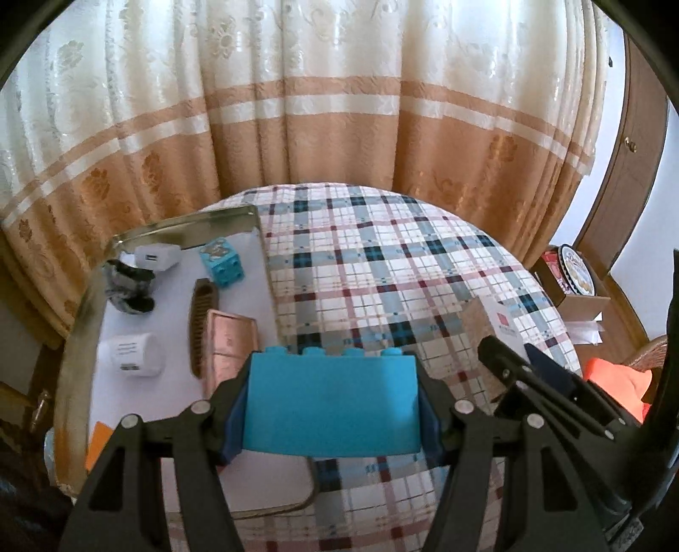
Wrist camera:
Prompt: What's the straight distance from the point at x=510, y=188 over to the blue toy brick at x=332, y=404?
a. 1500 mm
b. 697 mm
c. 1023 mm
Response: b.

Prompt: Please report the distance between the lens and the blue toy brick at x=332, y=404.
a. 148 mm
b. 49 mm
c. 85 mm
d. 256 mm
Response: c.

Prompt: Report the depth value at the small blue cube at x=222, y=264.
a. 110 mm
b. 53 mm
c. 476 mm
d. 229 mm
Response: d.

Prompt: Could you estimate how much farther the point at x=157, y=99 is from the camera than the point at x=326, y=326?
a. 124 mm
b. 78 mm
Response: b.

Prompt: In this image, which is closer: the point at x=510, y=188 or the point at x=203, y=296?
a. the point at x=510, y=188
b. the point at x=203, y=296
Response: b.

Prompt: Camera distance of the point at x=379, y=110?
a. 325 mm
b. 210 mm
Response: a.

